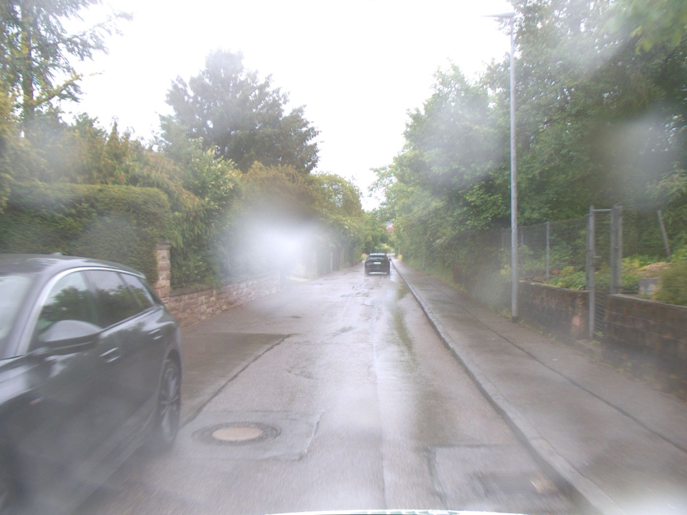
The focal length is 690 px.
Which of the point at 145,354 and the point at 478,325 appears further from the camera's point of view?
the point at 478,325

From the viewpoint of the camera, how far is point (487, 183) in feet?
59.2

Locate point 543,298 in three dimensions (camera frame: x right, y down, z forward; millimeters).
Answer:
(3611, 717, 12421)

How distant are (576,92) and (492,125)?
2.18 m

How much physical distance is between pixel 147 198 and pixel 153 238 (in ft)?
2.31

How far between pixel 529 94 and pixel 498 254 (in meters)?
4.41

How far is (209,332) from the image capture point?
1397 cm

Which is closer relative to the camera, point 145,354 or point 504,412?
point 145,354

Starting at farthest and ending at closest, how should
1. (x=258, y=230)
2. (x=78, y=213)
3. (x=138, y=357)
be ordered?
(x=258, y=230) > (x=78, y=213) > (x=138, y=357)

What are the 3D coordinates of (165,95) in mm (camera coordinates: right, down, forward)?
(-6092, -5272, 23924)

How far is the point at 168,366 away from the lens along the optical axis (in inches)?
219

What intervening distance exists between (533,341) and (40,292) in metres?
8.63

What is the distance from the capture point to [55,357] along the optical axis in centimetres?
348

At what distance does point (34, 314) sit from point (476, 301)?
1665 centimetres

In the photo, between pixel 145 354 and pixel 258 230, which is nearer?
pixel 145 354

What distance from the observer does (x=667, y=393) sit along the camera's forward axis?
6.64 meters

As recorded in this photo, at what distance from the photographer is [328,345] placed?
12.3m

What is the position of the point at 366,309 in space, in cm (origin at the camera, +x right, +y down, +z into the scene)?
(64, 141, 1964)

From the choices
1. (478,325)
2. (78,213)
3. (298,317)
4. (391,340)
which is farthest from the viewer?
(298,317)

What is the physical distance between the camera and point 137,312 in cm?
514

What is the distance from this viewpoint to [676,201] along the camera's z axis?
1314 centimetres

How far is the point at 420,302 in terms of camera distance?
20.6 meters

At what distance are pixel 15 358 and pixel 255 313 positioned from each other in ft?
48.2
